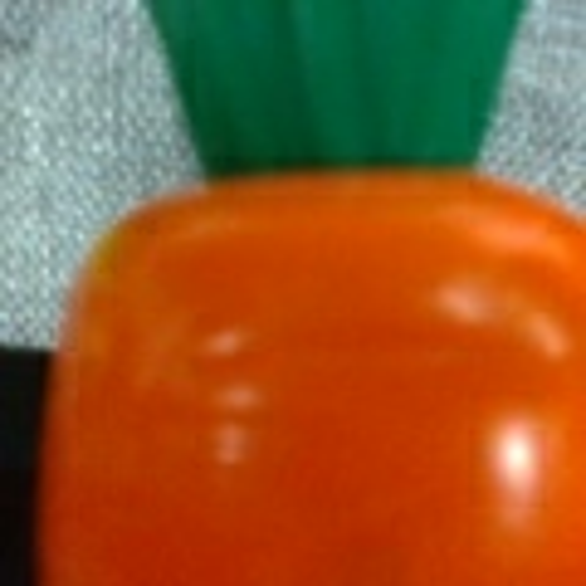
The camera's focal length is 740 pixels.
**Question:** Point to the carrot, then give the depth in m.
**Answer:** 319,378, 0.041 meters

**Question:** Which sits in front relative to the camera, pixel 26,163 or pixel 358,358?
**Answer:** pixel 358,358

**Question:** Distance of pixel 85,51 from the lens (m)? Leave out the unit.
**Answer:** 0.115

